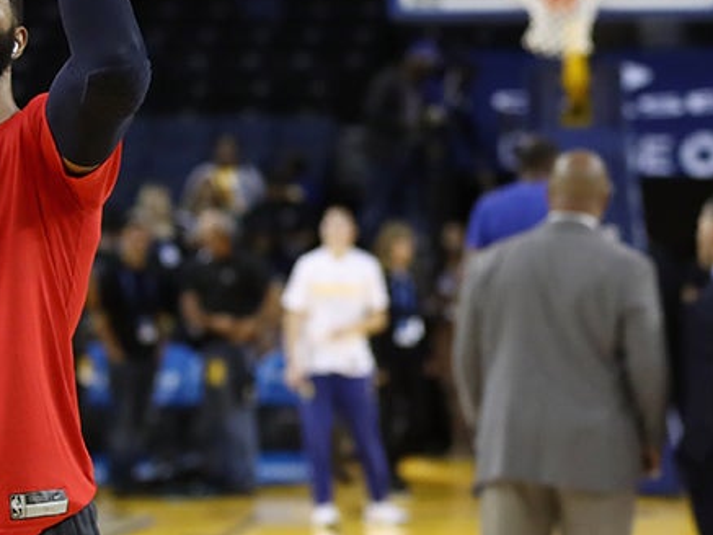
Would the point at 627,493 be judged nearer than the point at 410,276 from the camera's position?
Yes

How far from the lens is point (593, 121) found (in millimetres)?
14424

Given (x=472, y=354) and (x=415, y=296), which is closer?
(x=472, y=354)

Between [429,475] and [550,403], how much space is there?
26.3 ft

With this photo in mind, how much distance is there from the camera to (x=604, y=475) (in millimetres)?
6762

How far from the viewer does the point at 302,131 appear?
18.3 metres

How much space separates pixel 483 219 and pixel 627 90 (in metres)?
7.21

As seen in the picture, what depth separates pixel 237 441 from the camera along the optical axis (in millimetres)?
13986

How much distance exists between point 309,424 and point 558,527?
16.0ft

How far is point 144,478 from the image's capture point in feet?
46.2

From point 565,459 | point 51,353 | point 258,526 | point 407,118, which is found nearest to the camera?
point 51,353

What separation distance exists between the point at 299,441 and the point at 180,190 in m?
3.74

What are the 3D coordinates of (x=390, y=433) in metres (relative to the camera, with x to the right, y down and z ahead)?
(0.22, 1.08, 14.49)

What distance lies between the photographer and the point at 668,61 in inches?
659

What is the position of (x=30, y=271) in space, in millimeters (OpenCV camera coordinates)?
(-488, 6, 3398)

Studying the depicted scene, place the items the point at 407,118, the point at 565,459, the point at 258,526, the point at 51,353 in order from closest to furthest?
1. the point at 51,353
2. the point at 565,459
3. the point at 258,526
4. the point at 407,118

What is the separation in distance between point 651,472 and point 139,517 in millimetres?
6588

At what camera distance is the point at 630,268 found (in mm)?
6945

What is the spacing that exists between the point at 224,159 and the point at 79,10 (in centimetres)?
1323

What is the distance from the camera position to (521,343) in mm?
6920

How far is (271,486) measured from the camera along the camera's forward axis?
14.5 meters

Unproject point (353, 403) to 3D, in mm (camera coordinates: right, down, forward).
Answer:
(-15, 731, 11988)

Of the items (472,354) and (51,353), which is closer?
(51,353)
